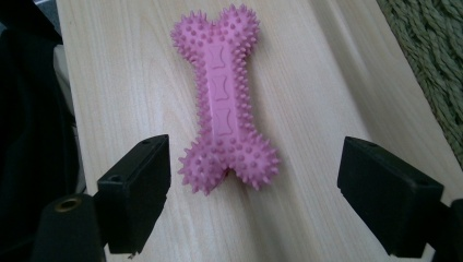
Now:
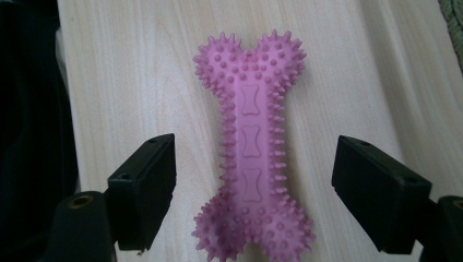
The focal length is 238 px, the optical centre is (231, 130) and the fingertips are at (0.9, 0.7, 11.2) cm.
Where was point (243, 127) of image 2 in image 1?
[213, 78]
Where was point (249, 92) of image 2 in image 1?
[215, 51]
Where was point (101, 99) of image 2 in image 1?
[97, 89]
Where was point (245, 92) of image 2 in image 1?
[212, 51]
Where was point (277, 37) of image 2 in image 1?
[235, 9]
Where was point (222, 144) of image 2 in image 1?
[197, 97]
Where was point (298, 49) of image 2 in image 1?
[253, 17]
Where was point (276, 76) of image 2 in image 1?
[236, 38]
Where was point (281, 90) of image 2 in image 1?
[242, 49]
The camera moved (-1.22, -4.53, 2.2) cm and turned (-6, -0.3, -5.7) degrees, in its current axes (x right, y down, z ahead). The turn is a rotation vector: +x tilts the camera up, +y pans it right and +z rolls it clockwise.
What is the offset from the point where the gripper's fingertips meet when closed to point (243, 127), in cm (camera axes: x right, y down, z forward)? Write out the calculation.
Same point in image 1: (213, 78)
Lens distortion: small
Corrected for the turn = (213, 78) rotated by (6, 0.3, 5.7) degrees = (220, 50)
Parallax in y = 50 - 127 = -77 px
Pixels from centre = 50 - 130 = -80 px
Depth = (focal length * move down - pixels from centre * move ahead) / parallax = (238 * (-4.53) - (-80) * 2.2) / (-77) = (-1078.14 - (-176)) / (-77) = -902.14 / (-77) = 11.7 cm
Right of the camera = (x - centre x) * depth / focal length = (243 - 231) * 11.7 / 238 = 0.6 cm
Down from the camera = (y - centre y) * depth / focal length = (127 - 130) * 11.7 / 238 = -0.1 cm
Offset = (right, down, depth) - fingertips = (0.6, -0.1, 11.7) - (0.9, 0.7, 11.2) = (-0.3, -0.8, 0.5) cm
Between the fingers? maybe
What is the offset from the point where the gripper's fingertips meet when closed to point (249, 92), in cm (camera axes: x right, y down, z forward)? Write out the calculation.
Same point in image 1: (215, 51)
Lens distortion: small
Corrected for the turn = (215, 51) rotated by (6, 0.3, 5.7) degrees = (225, 21)
Parallax in y = 21 - 92 = -71 px
Pixels from centre = 21 - 130 = -109 px
Depth = (focal length * move down - pixels from centre * move ahead) / parallax = (238 * (-4.53) - (-109) * 2.2) / (-71) = (-1078.14 - (-239.8)) / (-71) = -838.34 / (-71) = 11.8 cm
Right of the camera = (x - centre x) * depth / focal length = (249 - 231) * 11.8 / 238 = 0.9 cm
Down from the camera = (y - centre y) * depth / focal length = (92 - 130) * 11.8 / 238 = -1.9 cm
Offset = (right, down, depth) - fingertips = (0.9, -1.9, 11.8) - (0.9, 0.7, 11.2) = (0.0, -2.6, 0.6) cm
Between the fingers? no
